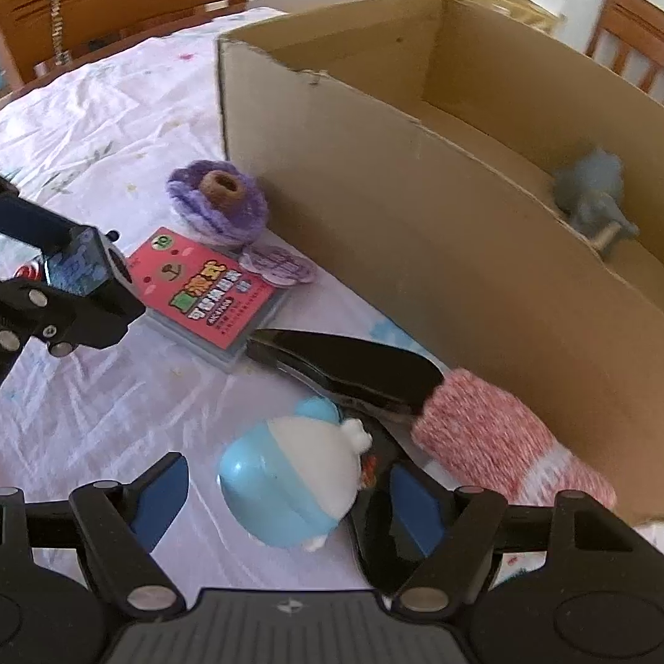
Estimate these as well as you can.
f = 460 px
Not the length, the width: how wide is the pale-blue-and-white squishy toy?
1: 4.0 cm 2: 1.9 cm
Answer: 1
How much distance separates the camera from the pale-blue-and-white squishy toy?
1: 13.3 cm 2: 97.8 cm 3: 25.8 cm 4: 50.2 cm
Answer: 1
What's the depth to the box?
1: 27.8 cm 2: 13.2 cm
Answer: 2
